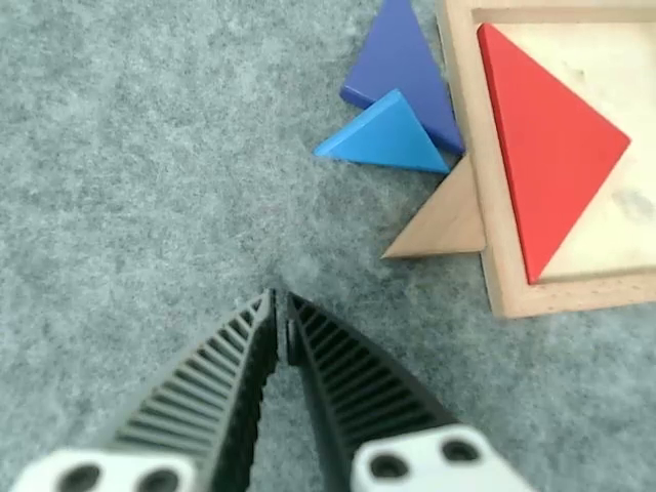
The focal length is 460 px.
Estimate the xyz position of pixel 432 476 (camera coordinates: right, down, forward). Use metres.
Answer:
(0.015, 0.033, 0.069)

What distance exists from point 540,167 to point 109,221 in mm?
143

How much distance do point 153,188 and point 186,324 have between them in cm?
4.5

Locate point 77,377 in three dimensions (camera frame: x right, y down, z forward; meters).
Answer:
(-0.073, 0.037, 0.136)

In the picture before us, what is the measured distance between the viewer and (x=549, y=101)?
0.530ft

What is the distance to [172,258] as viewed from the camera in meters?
0.145

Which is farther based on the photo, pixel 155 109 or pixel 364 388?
pixel 155 109

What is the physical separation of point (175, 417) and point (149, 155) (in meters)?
0.094

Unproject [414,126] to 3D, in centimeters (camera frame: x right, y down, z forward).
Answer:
(2.8, -4.2, 15.3)

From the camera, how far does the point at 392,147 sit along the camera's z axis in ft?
0.506

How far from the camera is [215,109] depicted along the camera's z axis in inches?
6.13

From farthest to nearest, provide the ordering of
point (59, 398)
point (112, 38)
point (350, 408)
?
1. point (112, 38)
2. point (59, 398)
3. point (350, 408)

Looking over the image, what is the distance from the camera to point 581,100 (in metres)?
0.163

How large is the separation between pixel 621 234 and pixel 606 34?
7.8cm

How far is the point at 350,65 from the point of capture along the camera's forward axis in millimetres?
164

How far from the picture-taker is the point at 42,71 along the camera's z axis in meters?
0.153

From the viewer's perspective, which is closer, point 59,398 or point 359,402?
point 359,402

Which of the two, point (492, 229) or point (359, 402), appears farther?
point (492, 229)

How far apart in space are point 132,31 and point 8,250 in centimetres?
8.3

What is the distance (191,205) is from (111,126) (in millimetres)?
37

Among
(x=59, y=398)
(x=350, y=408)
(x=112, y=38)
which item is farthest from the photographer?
(x=112, y=38)

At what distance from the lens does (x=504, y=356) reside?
0.481ft

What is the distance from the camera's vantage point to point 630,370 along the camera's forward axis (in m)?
0.149
